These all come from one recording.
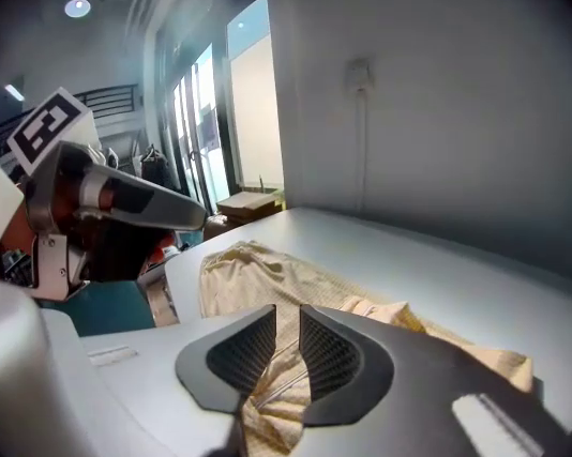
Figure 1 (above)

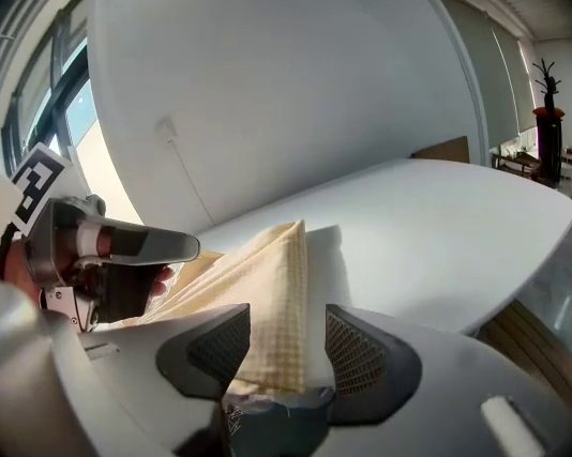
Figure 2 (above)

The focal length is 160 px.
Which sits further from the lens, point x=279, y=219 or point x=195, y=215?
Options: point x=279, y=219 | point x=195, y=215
point x=195, y=215

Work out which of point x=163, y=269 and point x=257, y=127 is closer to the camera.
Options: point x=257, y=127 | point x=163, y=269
point x=163, y=269

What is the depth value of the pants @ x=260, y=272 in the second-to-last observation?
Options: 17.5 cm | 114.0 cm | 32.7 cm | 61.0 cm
32.7 cm

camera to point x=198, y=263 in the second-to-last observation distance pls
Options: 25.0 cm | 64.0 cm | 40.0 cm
40.0 cm

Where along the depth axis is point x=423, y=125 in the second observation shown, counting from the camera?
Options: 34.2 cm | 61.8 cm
61.8 cm

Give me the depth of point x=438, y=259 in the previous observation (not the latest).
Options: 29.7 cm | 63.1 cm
29.7 cm

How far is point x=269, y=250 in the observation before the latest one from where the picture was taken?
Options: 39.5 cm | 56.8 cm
39.5 cm

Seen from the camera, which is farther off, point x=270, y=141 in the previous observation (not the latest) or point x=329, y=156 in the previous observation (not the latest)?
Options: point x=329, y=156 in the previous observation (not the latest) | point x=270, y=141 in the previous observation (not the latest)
point x=270, y=141 in the previous observation (not the latest)

